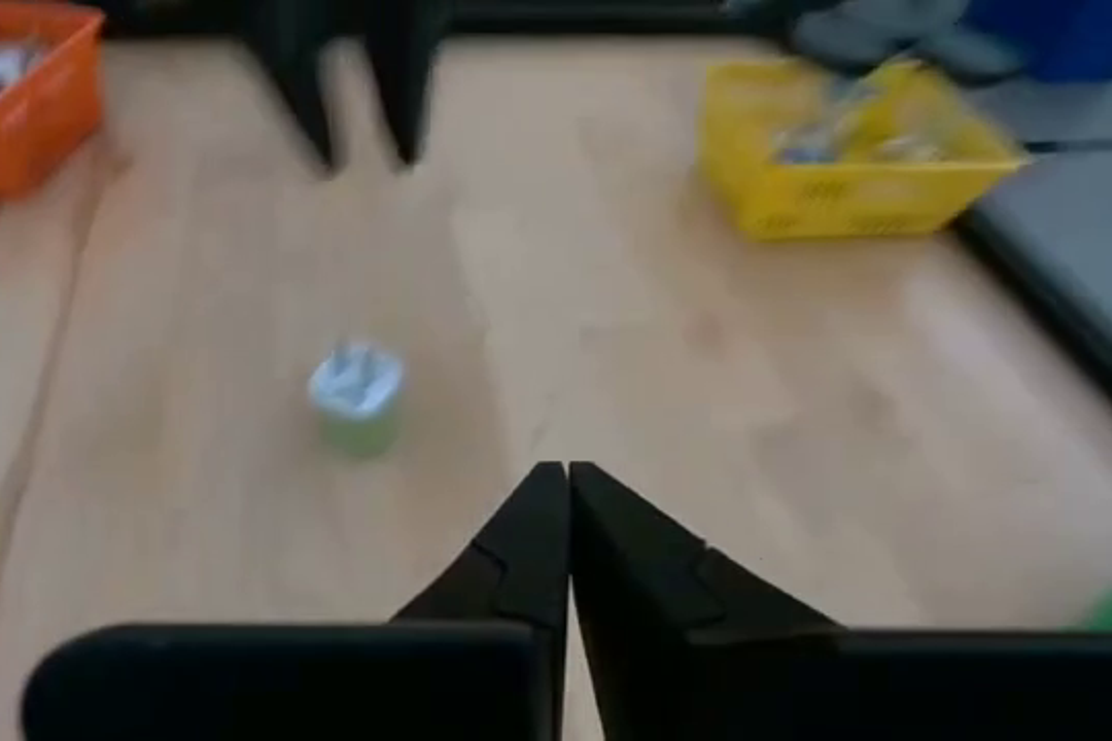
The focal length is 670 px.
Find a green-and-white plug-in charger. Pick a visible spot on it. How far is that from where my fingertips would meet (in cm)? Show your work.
Where the fingertips would meet: at (566, 486), depth ≈ 10.9 cm
Green-and-white plug-in charger: at (357, 381), depth ≈ 25.9 cm
Ahead = object depth − fingertip depth = 25.9 − 10.9 = 15.0 cm
Right of the fingertips ≈ -6.6 cm
Down from the fingertips ≈ -1.5 cm
Total distance = √(ahead² + right² + down²) = √(15.0² + (-6.6)² + (-1.5)²) = 16.5 cm
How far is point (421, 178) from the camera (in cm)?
39.8
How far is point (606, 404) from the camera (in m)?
0.303
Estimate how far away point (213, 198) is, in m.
0.369
